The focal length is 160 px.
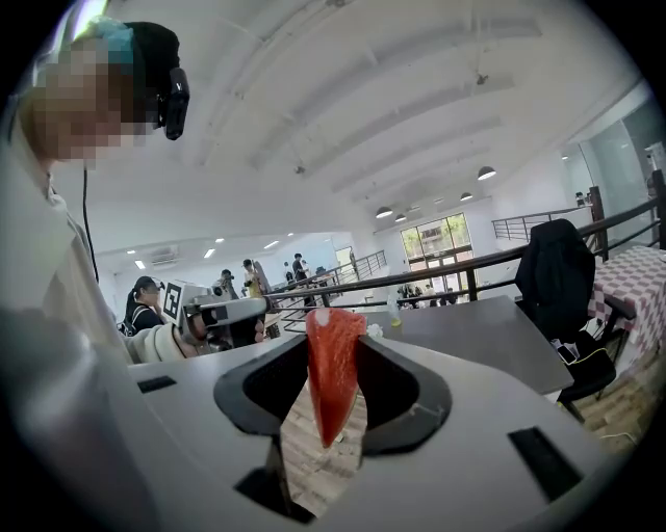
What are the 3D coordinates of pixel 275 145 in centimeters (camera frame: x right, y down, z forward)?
(-109.3, -216.9, 245.9)

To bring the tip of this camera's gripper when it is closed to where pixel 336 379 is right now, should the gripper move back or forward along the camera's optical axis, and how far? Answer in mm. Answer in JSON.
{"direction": "back", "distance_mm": 19}

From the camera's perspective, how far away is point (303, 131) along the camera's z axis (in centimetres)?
242.4

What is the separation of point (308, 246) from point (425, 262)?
542.2 centimetres

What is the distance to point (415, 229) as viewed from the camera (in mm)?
6885

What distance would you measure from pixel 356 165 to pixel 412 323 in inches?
172.93

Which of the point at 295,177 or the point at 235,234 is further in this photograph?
the point at 295,177

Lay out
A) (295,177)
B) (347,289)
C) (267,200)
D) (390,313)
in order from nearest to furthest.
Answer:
(390,313) → (347,289) → (267,200) → (295,177)

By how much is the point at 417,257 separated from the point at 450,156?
14.910 feet

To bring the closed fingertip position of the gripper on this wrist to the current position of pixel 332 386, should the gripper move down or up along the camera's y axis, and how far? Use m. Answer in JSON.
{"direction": "down", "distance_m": 0.029}

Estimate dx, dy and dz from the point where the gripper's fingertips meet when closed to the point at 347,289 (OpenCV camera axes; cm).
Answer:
(14.1, 22.5, 141.6)

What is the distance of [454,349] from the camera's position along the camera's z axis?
0.545 meters

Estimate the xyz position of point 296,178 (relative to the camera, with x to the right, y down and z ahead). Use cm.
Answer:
(-99.1, -220.6, 382.1)

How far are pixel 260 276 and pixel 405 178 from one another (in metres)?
5.390

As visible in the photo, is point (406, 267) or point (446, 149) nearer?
point (446, 149)

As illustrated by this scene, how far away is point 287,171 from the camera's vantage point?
3471mm

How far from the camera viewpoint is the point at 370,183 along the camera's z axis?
4833 mm

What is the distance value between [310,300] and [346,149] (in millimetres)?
3742

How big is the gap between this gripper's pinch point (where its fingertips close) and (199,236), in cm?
268.7

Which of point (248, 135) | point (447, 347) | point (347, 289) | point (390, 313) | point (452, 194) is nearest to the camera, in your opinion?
point (447, 347)

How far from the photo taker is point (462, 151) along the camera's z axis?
10.874 ft

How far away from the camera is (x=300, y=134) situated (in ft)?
8.114

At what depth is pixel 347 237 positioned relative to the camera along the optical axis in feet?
20.686

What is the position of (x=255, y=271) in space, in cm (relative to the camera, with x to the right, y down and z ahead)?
(-153.9, 20.9, 290.5)

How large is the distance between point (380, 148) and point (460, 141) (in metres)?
2.367

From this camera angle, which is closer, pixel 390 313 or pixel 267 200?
pixel 390 313

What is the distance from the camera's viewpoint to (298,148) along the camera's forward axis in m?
2.822
